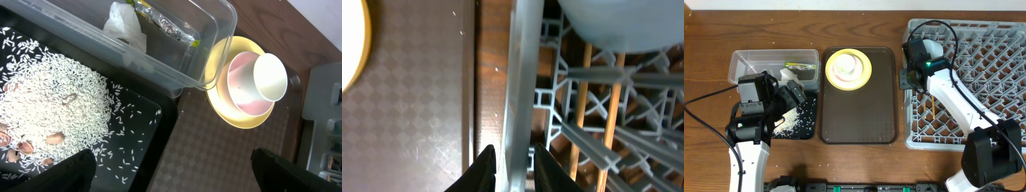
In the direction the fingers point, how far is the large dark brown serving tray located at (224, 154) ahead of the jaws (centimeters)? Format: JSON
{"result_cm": 17.8}
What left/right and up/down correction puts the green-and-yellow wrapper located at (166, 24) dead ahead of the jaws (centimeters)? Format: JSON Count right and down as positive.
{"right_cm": -0.9, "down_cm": -5.5}
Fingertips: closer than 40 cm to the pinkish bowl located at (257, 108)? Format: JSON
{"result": true}
